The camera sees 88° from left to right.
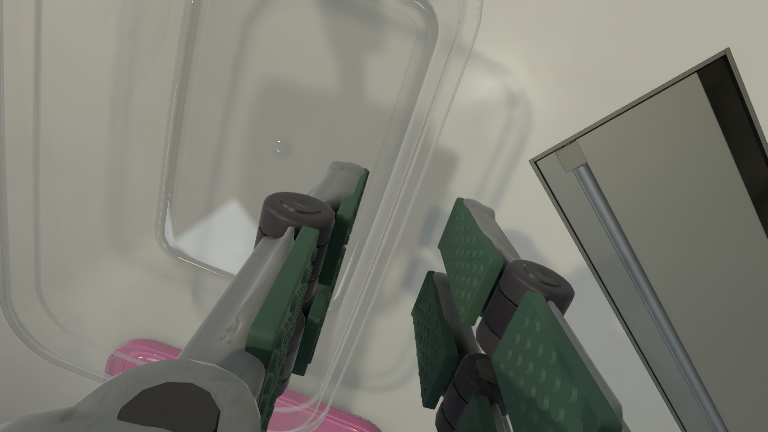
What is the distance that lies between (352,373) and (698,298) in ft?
0.684

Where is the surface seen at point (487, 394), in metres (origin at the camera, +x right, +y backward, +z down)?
(0.025, -0.096, 0.043)

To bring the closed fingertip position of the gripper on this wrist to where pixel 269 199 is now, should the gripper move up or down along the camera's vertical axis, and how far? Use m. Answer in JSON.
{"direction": "up", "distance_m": 0.021}

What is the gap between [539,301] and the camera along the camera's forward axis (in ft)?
0.267

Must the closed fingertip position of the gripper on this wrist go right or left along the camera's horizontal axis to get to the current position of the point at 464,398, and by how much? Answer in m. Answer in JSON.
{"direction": "right", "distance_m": 0.018}

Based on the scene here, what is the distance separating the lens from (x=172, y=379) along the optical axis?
0.039m

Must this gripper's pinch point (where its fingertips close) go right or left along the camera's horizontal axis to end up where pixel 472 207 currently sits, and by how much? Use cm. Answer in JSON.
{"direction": "right", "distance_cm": 2.6}

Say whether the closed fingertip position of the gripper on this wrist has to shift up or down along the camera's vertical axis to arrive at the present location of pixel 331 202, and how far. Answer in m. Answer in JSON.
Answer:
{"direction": "up", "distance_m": 0.021}

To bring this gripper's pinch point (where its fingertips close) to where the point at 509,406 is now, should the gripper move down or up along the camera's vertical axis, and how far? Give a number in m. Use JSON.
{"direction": "down", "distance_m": 0.020}

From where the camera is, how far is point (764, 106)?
18.3 centimetres

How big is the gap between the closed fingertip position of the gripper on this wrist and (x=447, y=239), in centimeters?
2.2

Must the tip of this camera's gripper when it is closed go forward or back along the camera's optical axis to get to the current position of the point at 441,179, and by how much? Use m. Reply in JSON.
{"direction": "forward", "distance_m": 0.085}

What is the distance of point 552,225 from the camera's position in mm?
214

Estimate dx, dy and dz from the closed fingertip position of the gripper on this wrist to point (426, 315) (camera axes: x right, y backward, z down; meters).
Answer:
(0.012, -0.005, 0.016)

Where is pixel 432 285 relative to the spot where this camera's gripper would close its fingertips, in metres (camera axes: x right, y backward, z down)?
(0.014, -0.010, 0.007)

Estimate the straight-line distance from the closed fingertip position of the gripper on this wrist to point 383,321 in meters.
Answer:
0.130

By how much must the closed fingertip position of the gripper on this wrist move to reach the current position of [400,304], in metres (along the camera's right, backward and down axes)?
(0.008, -0.115, 0.037)

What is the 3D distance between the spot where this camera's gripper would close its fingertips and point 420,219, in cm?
9.7

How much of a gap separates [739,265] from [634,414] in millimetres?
111

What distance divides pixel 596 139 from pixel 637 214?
4.7cm
